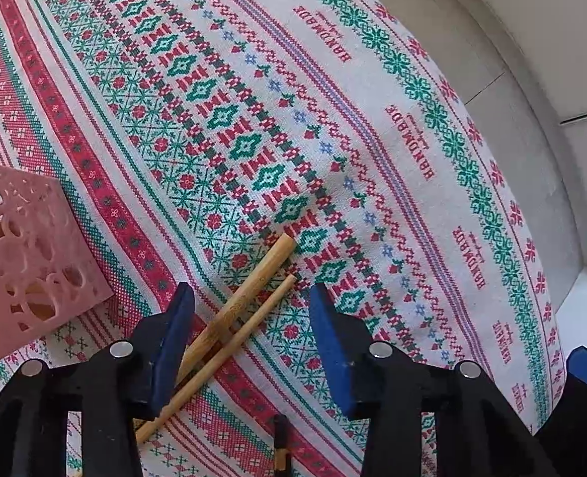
<question>How far back from the lens is point 326,87? Answer in m.</question>
<answer>around 0.136 meters</answer>
<question>In this image, is point 101,309 over 0.073 meters away from the camera? True or false?</question>
<answer>true</answer>
<question>What depth would a depth sensor at the camera report for point 166,152? Answer in m.</question>
<answer>around 0.130 meters</answer>
<question>What's the distance from my viewpoint to point 369,230? Answer in m.</question>
<answer>around 0.143 meters</answer>
<question>Of point 441,318 and point 160,170, which lies nearer to the camera?</question>
<answer>point 160,170</answer>
<question>how far between point 166,152 and point 160,170
Answer in m.</question>
<answer>around 0.009 meters</answer>
